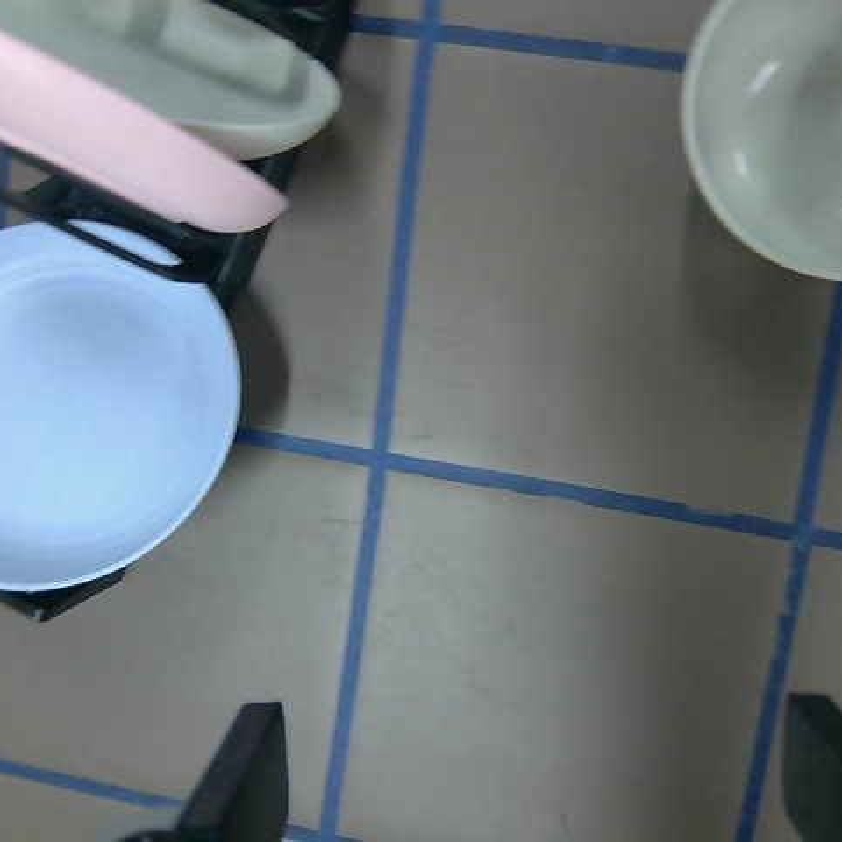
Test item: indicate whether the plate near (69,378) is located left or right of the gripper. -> Easy: left.
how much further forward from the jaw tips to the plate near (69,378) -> 30.1 cm.
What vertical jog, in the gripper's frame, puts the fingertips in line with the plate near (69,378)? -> Move the gripper 4.9 cm up.
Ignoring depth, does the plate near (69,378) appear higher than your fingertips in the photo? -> Yes.
